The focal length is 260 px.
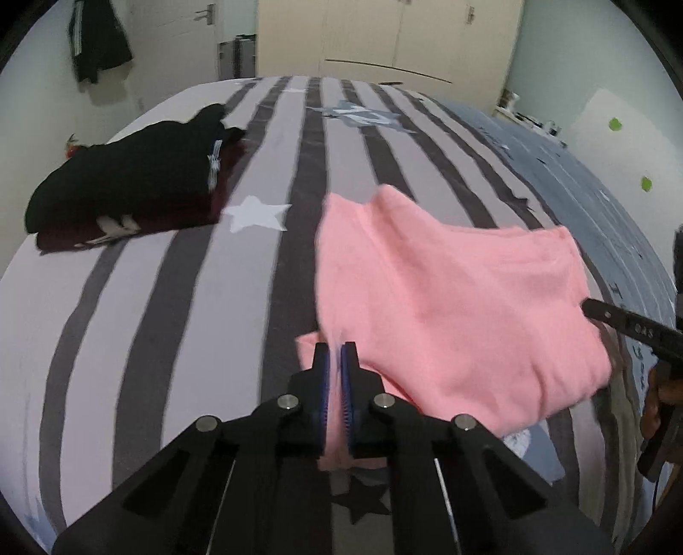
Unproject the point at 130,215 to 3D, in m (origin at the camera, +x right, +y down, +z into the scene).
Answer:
(-0.195, -0.062, 0.191)

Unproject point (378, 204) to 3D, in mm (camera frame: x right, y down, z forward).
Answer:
(37, -63, 210)

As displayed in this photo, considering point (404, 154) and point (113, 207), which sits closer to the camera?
point (113, 207)

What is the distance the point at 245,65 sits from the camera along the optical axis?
1.12m

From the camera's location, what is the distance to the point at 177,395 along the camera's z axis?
0.13 metres

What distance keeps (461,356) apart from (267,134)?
39.6 centimetres

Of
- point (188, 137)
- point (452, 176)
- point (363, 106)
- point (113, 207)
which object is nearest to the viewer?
point (113, 207)

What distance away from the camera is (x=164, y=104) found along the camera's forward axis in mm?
537

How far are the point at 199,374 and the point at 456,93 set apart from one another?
6.050 ft

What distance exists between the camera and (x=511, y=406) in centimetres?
11.4

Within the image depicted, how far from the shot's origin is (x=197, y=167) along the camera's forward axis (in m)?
0.20

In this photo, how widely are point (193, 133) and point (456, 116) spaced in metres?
0.72

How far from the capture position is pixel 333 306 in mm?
148

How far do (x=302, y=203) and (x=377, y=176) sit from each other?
110 mm

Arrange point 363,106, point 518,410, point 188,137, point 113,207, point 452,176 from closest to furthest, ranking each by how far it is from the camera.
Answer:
1. point 518,410
2. point 113,207
3. point 188,137
4. point 452,176
5. point 363,106

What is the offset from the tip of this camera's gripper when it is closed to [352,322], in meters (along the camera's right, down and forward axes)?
(0.010, -0.012, 0.013)

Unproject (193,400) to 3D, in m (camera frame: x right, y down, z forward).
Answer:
(-0.085, 0.072, 0.129)

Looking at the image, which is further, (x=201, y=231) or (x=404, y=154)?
(x=404, y=154)

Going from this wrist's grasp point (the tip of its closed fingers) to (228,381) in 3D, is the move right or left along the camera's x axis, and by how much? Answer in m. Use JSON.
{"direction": "left", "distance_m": 0.063}

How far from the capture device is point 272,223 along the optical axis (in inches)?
8.88

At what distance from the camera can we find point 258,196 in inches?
9.81

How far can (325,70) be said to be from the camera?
1129 millimetres

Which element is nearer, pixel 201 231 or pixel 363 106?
pixel 201 231

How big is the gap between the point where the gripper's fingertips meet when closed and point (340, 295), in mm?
35

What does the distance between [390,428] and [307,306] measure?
0.12 metres

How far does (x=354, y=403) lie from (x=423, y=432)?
26 millimetres

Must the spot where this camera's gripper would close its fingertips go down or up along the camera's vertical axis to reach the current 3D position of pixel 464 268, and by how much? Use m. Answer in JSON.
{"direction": "up", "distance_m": 0.043}
